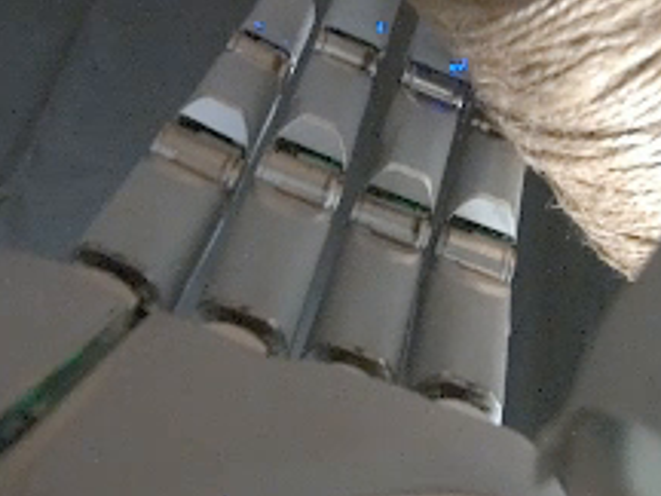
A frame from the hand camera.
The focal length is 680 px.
What is the distance between the camera and the spot at <408, 332>? I need it in mm. No need to be exact. Number only.
114
How far is the spot at <451, 191> from the spot at <22, 188>? I need it in mm. No need to be exact. Number only.
346
By what amount is the spot at <380, 270> deeper than the spot at <362, 454>? I need it in mm. No need to be exact. Number only.
44
Work out how far the spot at <451, 191> is from the camera's viewpoint. I need it in mm. No need to be exact. Number only.
127
